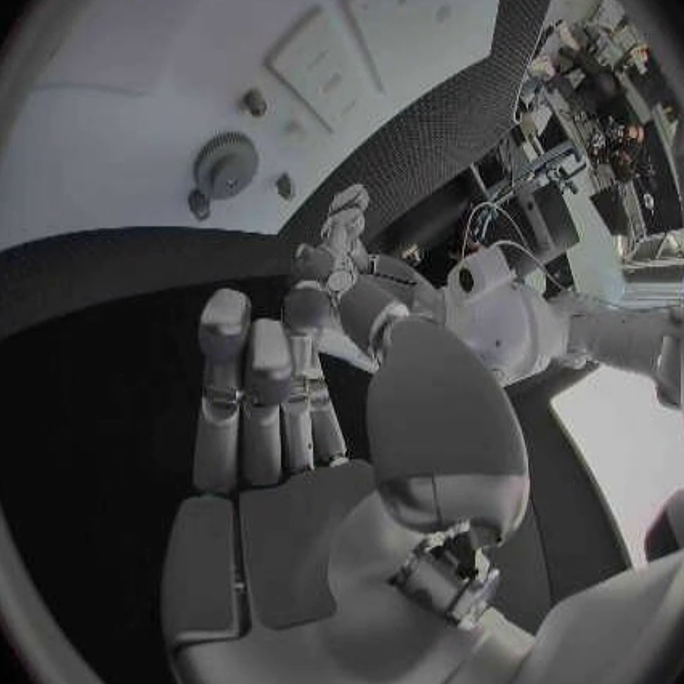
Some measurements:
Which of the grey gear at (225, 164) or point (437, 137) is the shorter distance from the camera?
The grey gear at (225, 164).

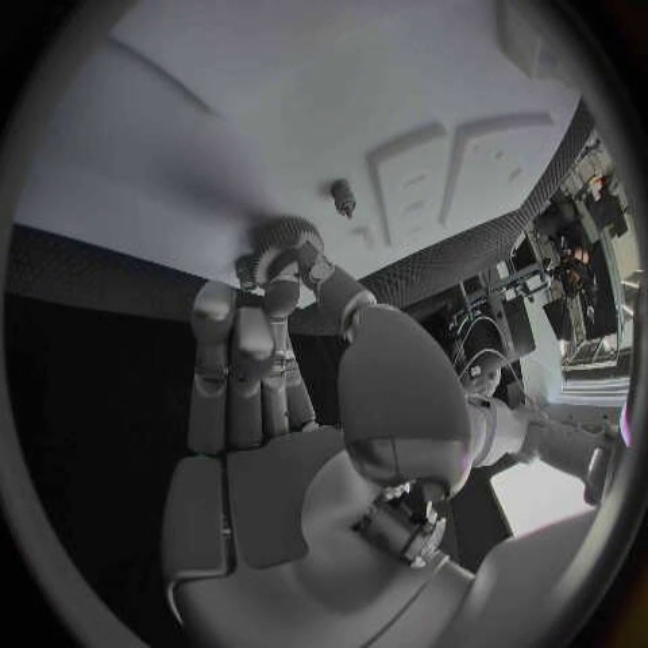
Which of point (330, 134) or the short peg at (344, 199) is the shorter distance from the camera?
Point (330, 134).

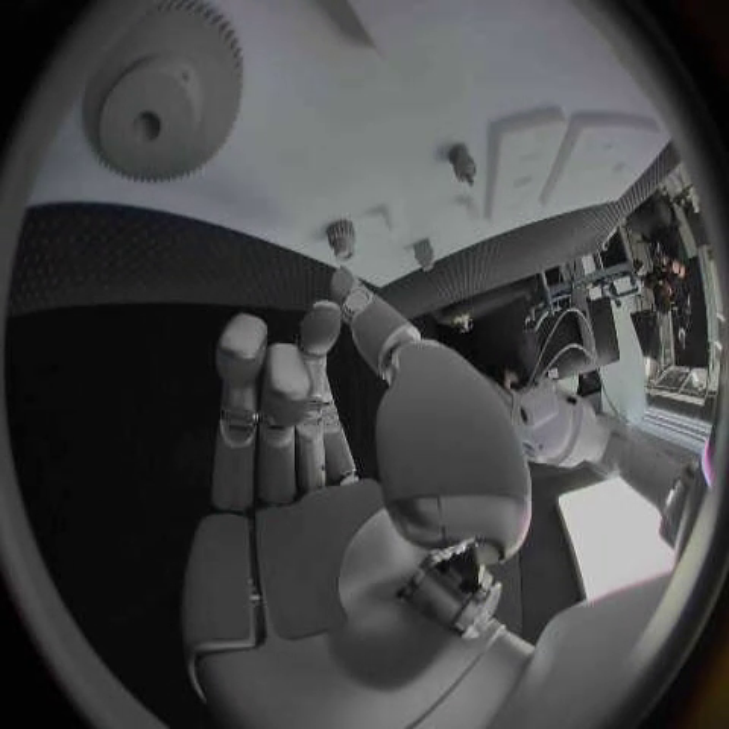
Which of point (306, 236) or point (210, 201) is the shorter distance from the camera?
Point (210, 201).

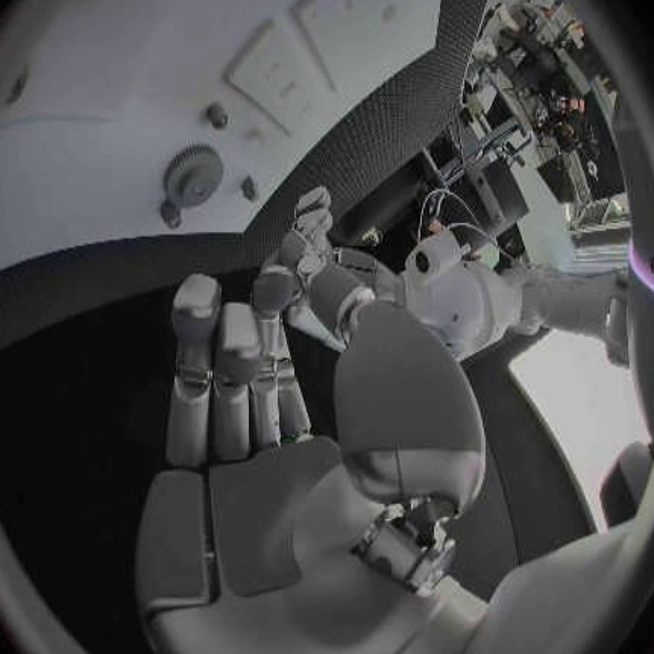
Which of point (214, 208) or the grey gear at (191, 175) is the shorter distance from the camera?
The grey gear at (191, 175).

